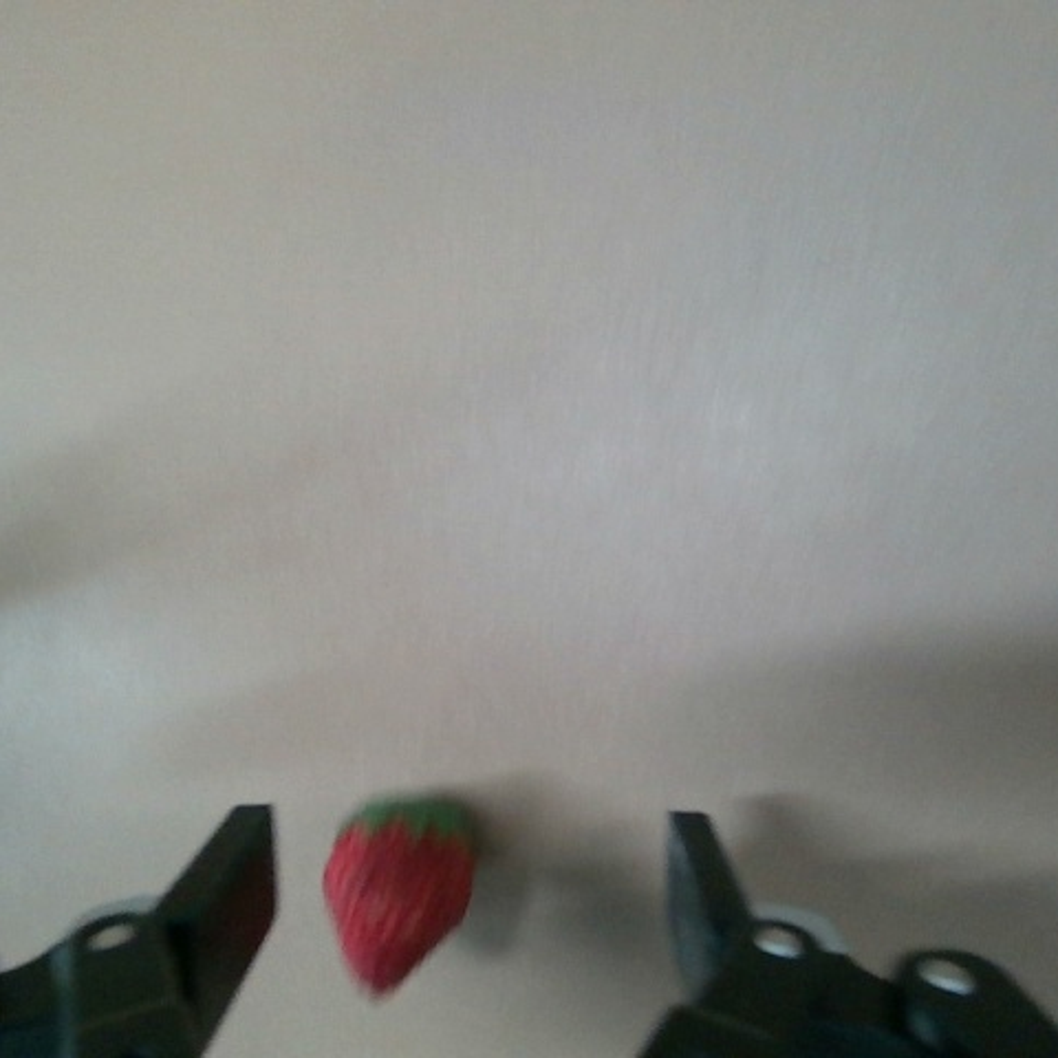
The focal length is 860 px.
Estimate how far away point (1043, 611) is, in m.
0.153
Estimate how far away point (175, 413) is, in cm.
24.4
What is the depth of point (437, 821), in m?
0.197
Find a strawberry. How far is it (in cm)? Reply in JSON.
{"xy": [397, 882], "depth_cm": 18.4}
